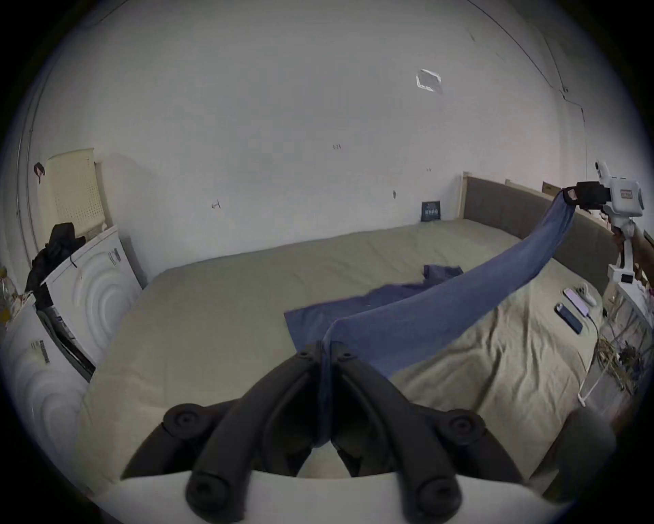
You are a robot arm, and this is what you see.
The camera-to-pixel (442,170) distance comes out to 105.8 cm.
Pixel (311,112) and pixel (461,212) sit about 119.6 cm from each other.
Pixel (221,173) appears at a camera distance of 77.2 cm.
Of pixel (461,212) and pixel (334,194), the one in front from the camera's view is pixel (334,194).
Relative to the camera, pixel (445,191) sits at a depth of 113.2 cm.
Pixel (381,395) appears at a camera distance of 5.8 cm.
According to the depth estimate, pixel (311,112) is 74.9 cm from the camera.
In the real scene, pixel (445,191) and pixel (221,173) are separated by 137.6 cm, point to point.
